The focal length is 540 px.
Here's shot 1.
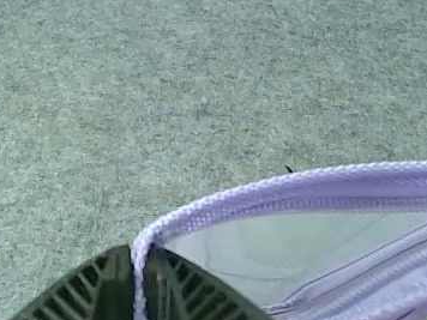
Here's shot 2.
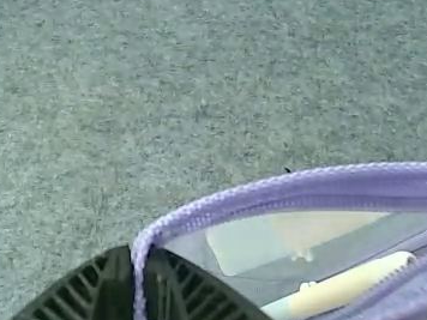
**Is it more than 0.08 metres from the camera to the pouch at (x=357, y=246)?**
Yes

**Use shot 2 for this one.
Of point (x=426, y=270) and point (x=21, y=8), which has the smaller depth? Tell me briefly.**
Should be point (x=426, y=270).

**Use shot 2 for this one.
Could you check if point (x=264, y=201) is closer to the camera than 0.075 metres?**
No

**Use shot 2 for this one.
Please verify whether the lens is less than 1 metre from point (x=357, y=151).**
Yes

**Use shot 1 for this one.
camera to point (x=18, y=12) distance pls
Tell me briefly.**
It's roughly 0.426 metres from the lens.

